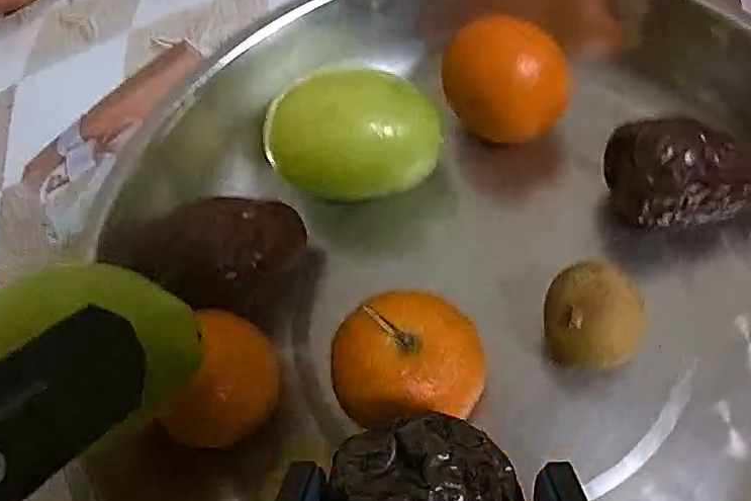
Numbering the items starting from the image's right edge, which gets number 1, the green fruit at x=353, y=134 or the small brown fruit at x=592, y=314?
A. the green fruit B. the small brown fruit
B

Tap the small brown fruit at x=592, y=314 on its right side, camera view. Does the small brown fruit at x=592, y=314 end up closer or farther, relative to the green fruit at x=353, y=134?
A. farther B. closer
B

